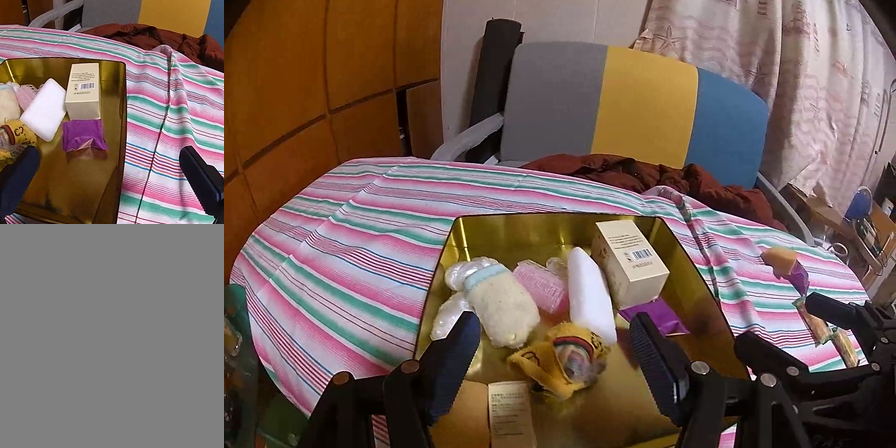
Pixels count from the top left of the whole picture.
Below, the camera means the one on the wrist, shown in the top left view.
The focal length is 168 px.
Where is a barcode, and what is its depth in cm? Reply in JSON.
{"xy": [87, 86], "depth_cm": 25.8}
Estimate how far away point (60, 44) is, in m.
0.463
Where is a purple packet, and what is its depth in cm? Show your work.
Position in the image: (83, 135)
Edge pixels: (62, 137), (103, 134)
Apparent size = √((103 − 62)² + (137 − 134)²) = 41 px
True size ≈ 5.7 cm
Depth = focal length × true size ÷ apparent size = 168 × 5.7 ÷ 41 = 23.4 cm
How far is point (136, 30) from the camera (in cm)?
64.5
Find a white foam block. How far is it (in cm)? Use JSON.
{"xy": [44, 112], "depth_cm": 23.8}
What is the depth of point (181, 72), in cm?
38.3
